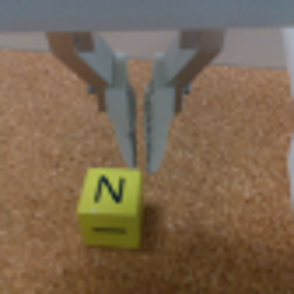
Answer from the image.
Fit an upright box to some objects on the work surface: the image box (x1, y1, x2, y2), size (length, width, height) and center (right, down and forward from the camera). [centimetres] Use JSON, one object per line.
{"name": "yellow letter cube", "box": [77, 168, 144, 248], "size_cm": [3.6, 3.5, 3.6], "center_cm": [-2.1, 3.8, 22.8]}

